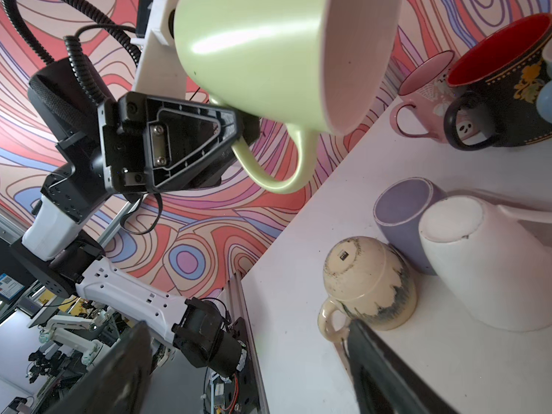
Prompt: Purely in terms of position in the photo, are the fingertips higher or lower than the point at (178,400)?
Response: The fingertips are higher in the photo.

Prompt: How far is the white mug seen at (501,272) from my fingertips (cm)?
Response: 23cm, roughly.

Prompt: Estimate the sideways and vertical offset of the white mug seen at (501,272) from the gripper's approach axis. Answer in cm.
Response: The gripper should go 21cm to the right and 6cm down.

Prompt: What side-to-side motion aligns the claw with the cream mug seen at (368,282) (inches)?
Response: From here, 6in to the right.

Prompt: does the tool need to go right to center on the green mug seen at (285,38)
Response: Yes.

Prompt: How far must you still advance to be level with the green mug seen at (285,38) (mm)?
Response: That'd be 42mm.

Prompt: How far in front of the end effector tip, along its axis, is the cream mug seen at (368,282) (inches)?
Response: Roughly 6in ahead of the tips.

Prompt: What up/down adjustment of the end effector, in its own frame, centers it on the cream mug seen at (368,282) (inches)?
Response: Go 5in down.

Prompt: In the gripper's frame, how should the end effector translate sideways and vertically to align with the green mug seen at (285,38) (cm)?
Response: Move 2cm to the right and 9cm up.

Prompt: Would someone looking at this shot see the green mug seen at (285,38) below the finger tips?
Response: No.

